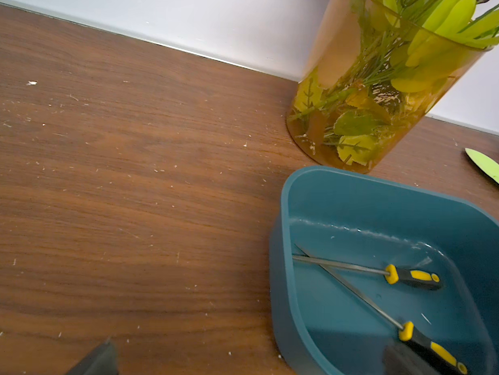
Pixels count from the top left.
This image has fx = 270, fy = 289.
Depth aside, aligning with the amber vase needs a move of 5 inches right and 3 inches up.
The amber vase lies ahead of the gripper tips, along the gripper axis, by 9 inches.
